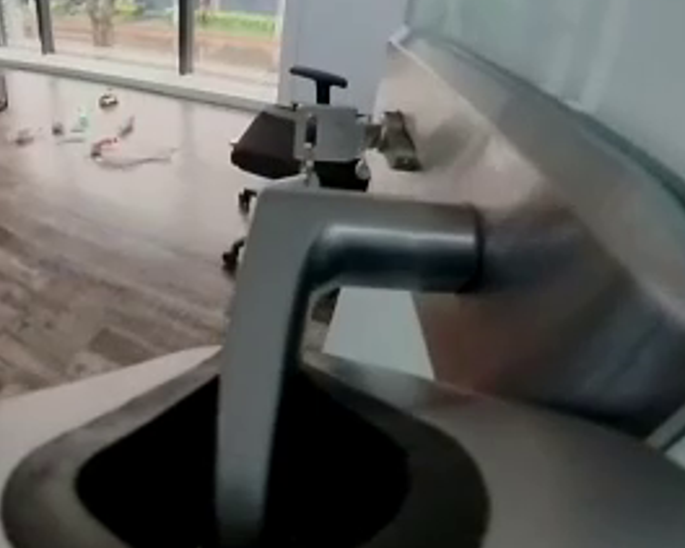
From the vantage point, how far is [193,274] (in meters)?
1.433

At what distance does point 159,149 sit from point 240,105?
3.045 feet

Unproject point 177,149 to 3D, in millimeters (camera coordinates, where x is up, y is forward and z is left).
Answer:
(708, 2068, 959)

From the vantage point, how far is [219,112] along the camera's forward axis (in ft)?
8.350

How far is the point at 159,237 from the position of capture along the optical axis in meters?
1.516

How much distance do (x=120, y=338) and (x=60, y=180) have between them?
1074 millimetres

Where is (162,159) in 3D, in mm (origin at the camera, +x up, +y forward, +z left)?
(611, 1958, 1001)

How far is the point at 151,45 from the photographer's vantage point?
2689 mm

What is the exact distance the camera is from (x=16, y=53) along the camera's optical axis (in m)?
2.658

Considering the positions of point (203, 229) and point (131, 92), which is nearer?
point (203, 229)

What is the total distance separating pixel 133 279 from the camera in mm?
1330

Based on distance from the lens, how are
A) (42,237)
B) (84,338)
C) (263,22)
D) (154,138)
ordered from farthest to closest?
(263,22), (154,138), (42,237), (84,338)

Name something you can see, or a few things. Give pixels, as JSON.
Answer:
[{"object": "metal lever handle", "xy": [310, 279]}, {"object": "plate", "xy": [598, 279]}]

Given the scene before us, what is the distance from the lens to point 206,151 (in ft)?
6.900

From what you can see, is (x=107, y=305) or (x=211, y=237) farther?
(x=211, y=237)

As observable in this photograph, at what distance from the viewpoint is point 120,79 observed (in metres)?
2.604

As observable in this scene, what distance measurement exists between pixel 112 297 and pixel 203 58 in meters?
2.418

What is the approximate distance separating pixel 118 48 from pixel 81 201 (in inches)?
87.86
